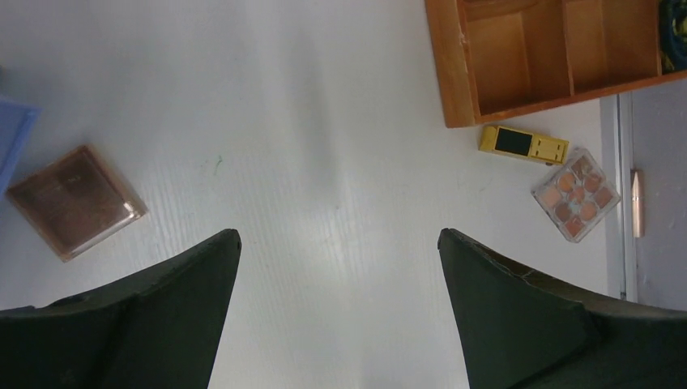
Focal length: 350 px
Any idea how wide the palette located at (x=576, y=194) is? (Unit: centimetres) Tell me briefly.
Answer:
7.2 cm or so.
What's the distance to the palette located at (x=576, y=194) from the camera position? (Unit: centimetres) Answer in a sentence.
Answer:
It's roughly 34.5 cm from the lens.
